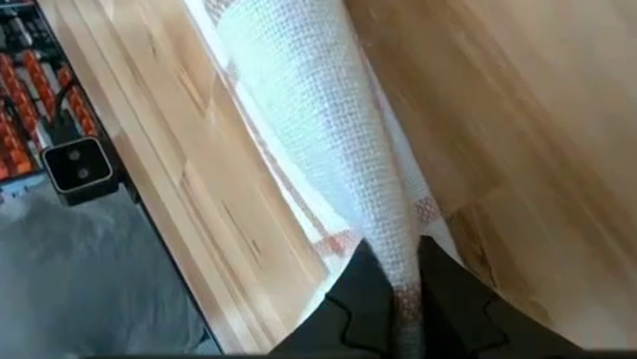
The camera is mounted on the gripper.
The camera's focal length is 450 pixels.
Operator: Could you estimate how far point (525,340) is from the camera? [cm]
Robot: The camera is 5.8 cm from point (525,340).
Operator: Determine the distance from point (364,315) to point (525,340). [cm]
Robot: Close to 2.3 cm.
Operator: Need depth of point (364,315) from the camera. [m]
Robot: About 0.066 m.
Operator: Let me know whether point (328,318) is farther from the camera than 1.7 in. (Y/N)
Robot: Y
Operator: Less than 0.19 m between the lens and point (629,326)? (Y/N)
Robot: Y
